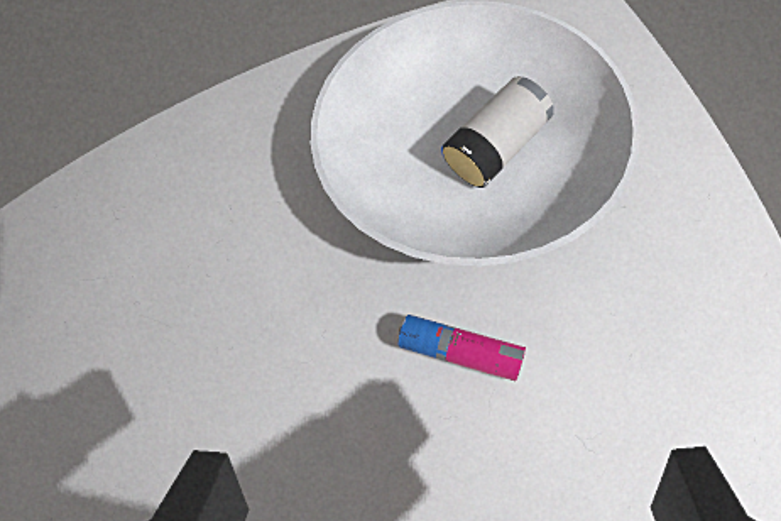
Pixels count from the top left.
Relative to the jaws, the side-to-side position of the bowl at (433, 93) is 8 mm left.
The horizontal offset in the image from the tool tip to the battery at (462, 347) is 6 mm right.
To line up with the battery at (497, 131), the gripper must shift right.
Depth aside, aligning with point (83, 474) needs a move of 184 mm left and 91 mm down.
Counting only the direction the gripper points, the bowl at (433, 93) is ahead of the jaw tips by 192 mm.
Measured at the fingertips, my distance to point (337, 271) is 141 mm.
